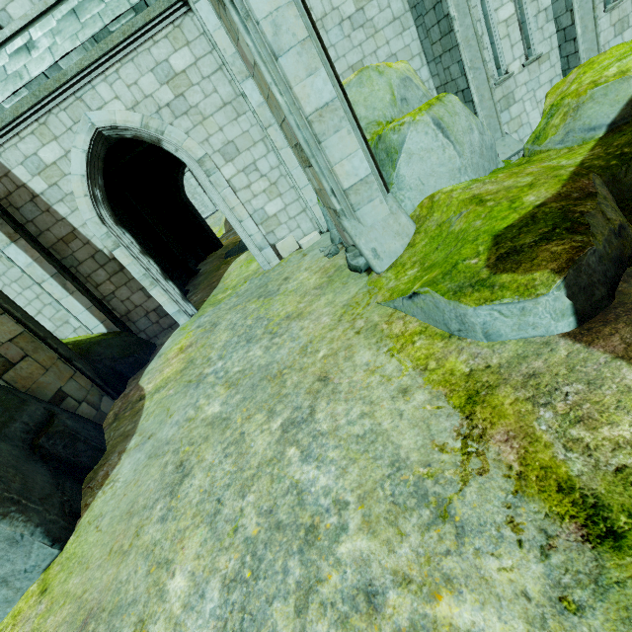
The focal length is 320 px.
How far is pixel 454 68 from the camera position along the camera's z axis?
27.3 feet

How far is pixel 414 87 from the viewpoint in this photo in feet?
19.3

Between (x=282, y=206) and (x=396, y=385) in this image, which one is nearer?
(x=396, y=385)

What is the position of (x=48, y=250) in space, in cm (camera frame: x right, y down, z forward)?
(-673, -165, 796)

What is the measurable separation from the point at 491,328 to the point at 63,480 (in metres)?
5.96

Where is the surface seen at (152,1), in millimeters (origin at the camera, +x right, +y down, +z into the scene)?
(-3325, -6400, 6430)

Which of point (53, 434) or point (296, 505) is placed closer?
point (296, 505)

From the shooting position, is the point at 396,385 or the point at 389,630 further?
the point at 396,385

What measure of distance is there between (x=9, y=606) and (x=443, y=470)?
497 centimetres

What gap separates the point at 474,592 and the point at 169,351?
7691mm

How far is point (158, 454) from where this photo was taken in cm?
431

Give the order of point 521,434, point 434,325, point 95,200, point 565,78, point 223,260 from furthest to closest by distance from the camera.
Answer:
point 223,260 > point 95,200 > point 565,78 > point 434,325 > point 521,434

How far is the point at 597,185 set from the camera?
3.42 m

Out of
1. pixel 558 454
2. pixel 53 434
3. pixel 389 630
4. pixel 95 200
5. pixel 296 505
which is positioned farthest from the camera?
pixel 95 200

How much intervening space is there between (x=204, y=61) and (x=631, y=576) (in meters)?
9.76

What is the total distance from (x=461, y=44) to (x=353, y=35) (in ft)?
9.42

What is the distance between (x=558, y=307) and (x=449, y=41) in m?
8.93

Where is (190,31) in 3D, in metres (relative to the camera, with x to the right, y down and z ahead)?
(-2.74, -6.19, 6.87)

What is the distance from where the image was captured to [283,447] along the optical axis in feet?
10.4

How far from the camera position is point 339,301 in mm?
5023

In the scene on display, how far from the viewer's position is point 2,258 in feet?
28.8

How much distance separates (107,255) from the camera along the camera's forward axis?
8.25 m

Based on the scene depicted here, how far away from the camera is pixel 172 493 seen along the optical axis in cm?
352
